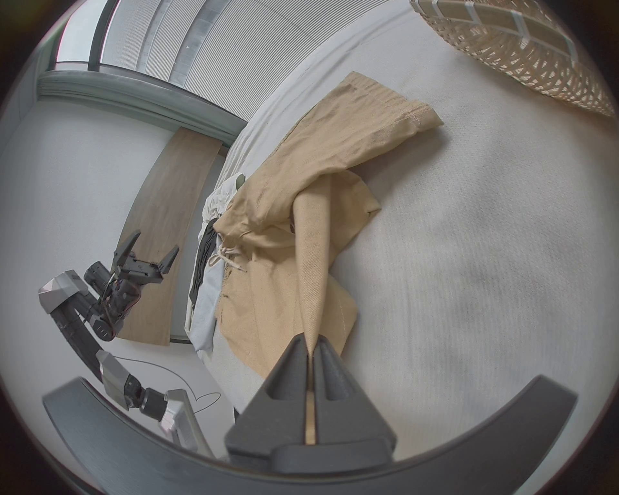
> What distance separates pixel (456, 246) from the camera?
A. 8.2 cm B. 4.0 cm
A
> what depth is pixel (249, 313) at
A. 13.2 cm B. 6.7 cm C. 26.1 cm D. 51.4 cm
C
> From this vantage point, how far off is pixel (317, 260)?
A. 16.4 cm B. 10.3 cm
B
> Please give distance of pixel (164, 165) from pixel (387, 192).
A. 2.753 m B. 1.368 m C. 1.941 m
B
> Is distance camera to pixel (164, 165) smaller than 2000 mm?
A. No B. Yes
B
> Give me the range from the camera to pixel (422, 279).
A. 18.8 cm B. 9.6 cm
B
